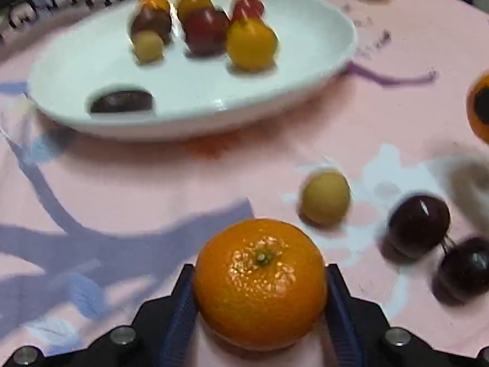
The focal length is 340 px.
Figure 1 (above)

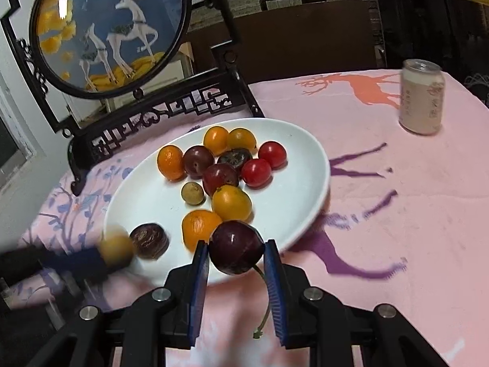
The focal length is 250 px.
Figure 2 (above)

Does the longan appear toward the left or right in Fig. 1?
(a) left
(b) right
(b) right
